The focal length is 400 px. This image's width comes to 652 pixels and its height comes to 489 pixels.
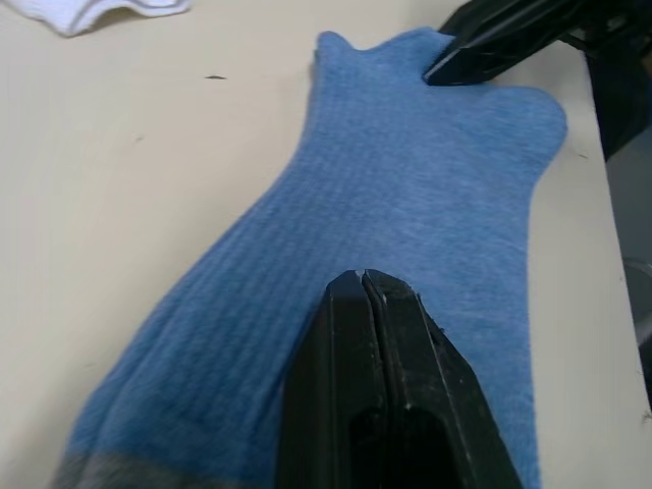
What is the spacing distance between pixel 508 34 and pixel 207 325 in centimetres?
16.3

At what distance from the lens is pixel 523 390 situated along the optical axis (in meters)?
0.095

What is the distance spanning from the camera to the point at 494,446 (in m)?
0.056

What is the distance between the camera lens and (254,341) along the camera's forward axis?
0.082 m

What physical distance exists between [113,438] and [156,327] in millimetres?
22

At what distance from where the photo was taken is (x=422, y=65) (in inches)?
6.75

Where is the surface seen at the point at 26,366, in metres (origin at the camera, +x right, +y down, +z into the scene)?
(-0.062, 0.025, 0.082)

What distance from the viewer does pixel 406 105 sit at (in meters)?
0.151

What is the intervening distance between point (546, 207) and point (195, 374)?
124mm

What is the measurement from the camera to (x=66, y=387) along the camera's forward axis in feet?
0.260

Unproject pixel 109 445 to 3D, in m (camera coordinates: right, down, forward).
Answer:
(-0.036, 0.033, 0.066)

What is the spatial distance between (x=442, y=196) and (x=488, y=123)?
0.047m

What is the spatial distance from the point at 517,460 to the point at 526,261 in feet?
0.185

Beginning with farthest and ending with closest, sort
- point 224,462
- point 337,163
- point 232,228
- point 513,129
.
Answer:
1. point 513,129
2. point 337,163
3. point 232,228
4. point 224,462

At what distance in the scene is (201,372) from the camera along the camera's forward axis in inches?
2.97

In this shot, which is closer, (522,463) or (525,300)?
(522,463)

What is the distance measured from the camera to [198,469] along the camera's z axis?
0.068m

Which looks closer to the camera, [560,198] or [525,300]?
[525,300]

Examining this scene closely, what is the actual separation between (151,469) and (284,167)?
88 mm

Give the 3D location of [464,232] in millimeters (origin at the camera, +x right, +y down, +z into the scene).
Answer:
(39, -3, 117)

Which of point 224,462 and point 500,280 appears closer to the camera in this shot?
point 224,462

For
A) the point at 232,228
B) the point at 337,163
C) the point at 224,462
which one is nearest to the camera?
the point at 224,462

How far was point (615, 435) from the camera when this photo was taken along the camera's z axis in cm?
9.5
